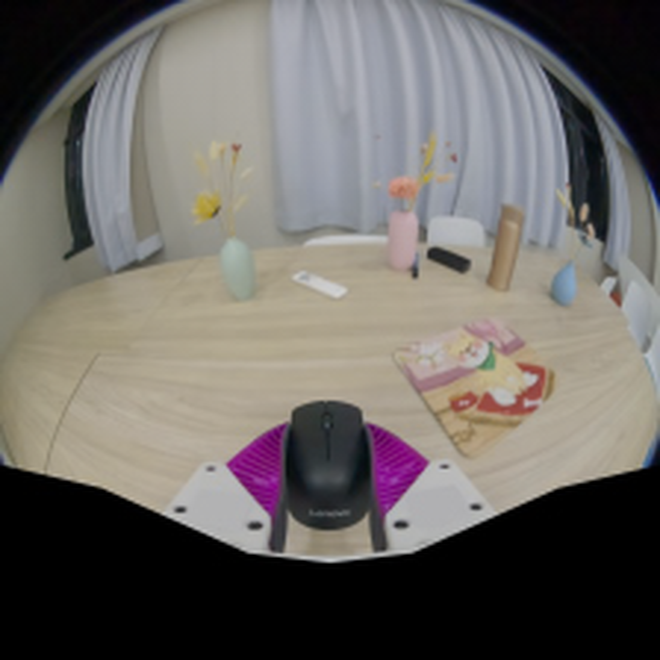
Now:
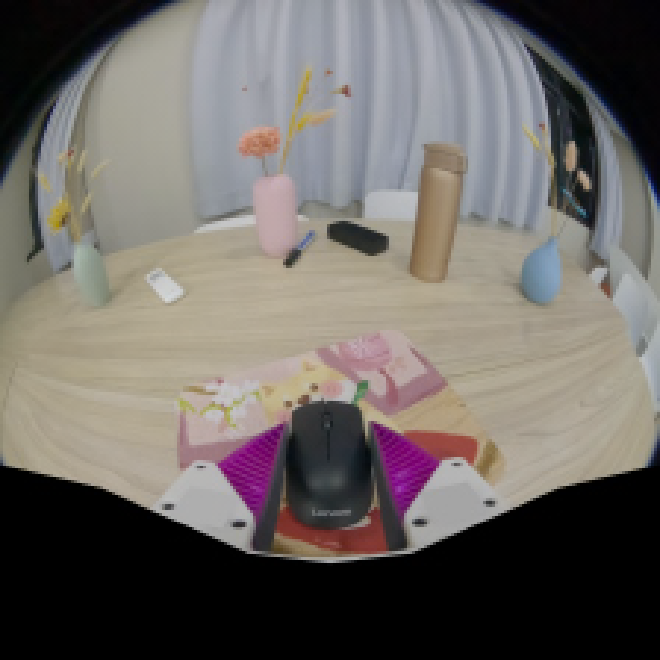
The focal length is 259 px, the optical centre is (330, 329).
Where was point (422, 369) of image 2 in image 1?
[513, 337]
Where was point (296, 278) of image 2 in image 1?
[424, 286]
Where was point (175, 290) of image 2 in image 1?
[339, 289]
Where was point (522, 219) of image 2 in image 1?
[547, 239]
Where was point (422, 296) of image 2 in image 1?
[500, 300]
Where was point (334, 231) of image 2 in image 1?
[432, 254]
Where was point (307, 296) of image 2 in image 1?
[438, 298]
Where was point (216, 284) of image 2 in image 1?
[368, 287]
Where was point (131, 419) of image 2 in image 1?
[359, 373]
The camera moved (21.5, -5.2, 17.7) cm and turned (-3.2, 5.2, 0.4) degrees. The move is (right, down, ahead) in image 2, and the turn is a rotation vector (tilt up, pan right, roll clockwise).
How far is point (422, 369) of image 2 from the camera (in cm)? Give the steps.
Same point in image 1: (513, 337)
Lens distortion: too large to triangulate
Estimated depth ≈ 25.0 cm
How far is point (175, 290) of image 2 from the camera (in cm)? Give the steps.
Same point in image 1: (339, 289)
Lens distortion: too large to triangulate
Estimated depth ≈ 35.6 cm
